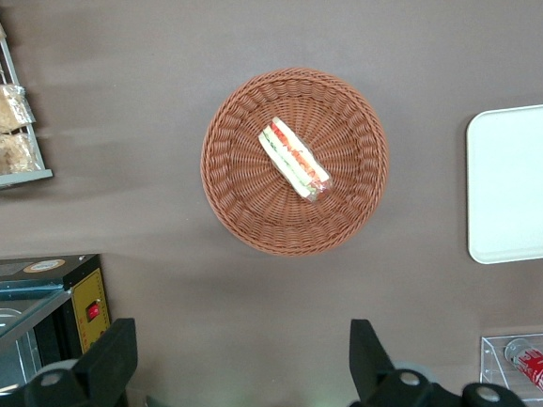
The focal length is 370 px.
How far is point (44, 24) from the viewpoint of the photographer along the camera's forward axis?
59.9cm

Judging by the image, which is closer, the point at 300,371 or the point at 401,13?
the point at 401,13

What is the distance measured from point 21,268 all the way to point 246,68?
0.51m

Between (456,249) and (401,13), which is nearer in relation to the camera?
(401,13)

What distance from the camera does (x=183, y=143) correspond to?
24.69 inches

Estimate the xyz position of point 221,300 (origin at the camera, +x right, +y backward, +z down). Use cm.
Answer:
(-9.4, -67.8, 18.1)

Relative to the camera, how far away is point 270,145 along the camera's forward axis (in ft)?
1.85

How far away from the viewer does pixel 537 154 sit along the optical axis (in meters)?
0.61

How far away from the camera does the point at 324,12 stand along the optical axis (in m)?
0.58

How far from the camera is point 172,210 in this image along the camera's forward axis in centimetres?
64.9

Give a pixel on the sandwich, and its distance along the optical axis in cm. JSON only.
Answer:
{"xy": [294, 159], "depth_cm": 53.0}

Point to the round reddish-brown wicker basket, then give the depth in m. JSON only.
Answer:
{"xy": [224, 165], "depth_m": 0.611}

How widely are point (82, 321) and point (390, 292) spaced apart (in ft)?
1.75

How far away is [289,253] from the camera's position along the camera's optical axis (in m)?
0.60

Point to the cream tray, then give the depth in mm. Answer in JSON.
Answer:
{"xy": [524, 185], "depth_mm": 623}

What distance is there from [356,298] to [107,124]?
21.23 inches

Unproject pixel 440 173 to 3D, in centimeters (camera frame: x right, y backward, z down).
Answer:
(29.1, -62.5, -5.2)

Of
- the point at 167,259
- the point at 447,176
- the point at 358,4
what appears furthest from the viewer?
the point at 167,259

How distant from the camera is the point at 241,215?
62.0 centimetres

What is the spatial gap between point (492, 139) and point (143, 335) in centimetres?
72.1
